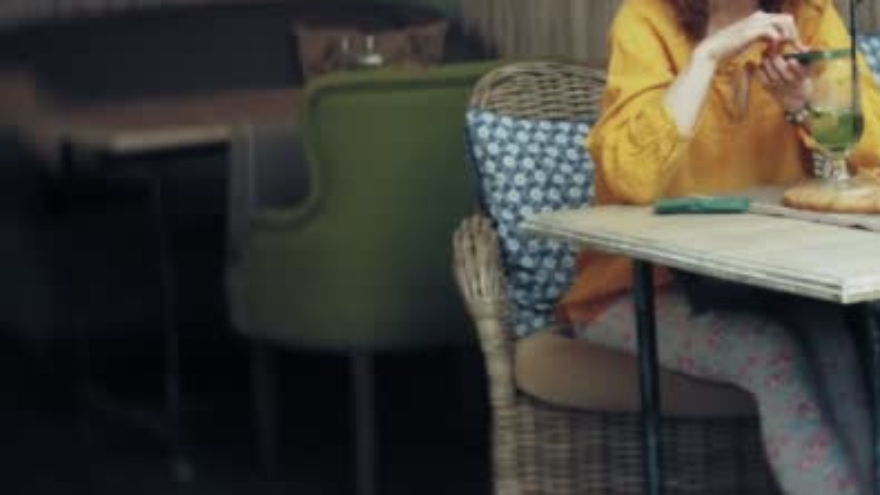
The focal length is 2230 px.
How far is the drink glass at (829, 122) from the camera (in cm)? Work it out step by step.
Edges: (829, 49), (836, 181)
Physical span ≈ 20.6 cm
Span in pixels = √((836 - 829)² + (181 - 49)²) = 132 px
Depth = focal length × physical span / span in pixels = 2230 × 20.6 / 132 = 348.0 cm
